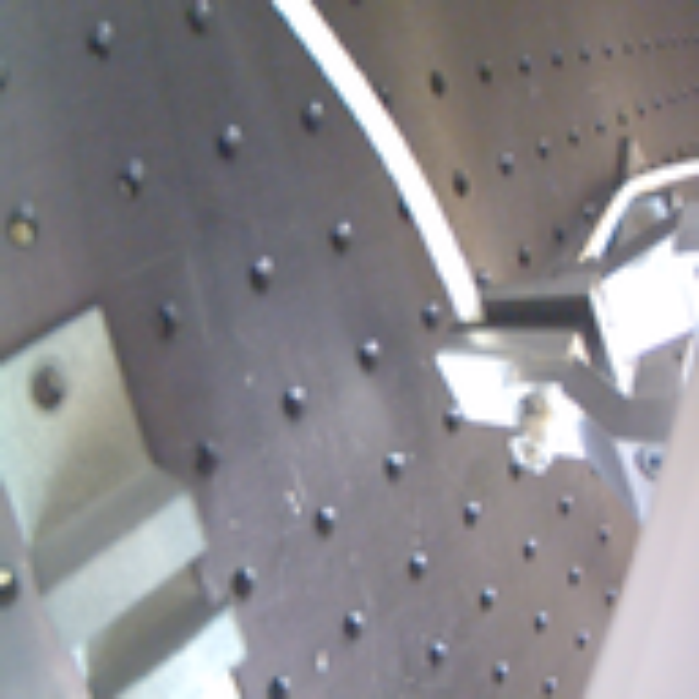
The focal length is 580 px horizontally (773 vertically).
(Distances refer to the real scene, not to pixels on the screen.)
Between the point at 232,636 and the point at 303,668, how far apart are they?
4.6 centimetres

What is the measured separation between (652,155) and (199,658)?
0.27 m

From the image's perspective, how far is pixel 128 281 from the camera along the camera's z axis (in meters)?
0.12

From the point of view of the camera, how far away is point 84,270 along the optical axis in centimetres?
11.0

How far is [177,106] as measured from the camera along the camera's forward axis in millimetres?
122

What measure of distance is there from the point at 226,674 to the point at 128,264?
0.239 feet

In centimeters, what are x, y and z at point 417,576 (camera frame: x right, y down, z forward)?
(2.1, 4.8, 16.2)

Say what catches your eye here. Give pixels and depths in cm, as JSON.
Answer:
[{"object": "black perforated board", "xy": [248, 357], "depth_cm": 13.2}]

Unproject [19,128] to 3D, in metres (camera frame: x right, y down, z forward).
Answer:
(-0.066, -0.034, 0.102)

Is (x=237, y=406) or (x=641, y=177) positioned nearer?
(x=237, y=406)

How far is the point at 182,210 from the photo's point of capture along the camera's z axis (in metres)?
0.12

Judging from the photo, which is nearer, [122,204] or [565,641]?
[122,204]

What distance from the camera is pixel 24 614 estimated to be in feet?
0.33

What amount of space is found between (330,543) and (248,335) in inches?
1.77

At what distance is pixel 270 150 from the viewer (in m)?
0.14

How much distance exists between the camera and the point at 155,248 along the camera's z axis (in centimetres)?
11.9

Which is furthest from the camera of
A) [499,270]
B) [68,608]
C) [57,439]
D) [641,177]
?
[641,177]

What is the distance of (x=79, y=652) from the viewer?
0.344 feet
